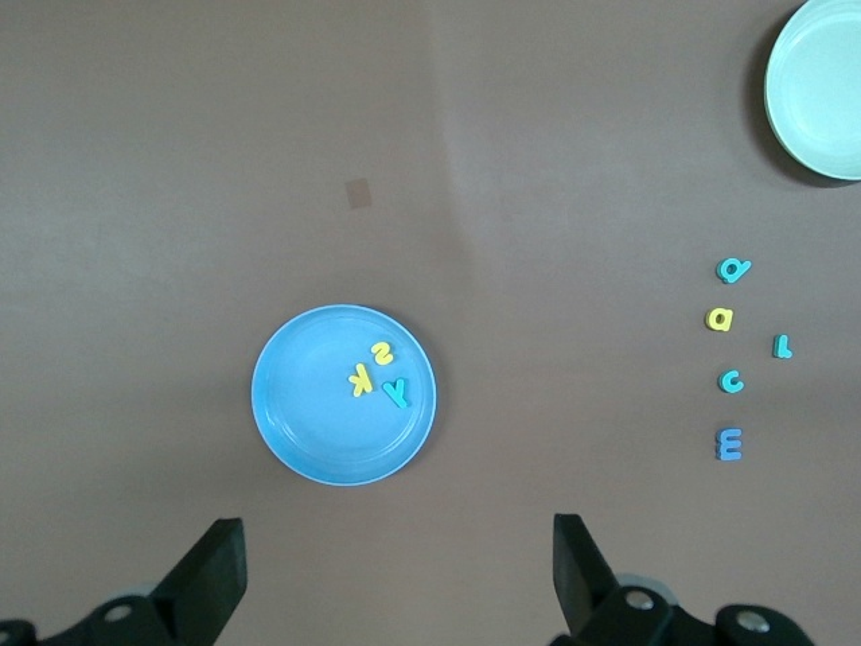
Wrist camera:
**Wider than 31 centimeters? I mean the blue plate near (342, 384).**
no

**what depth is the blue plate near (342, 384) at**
57.5 centimeters

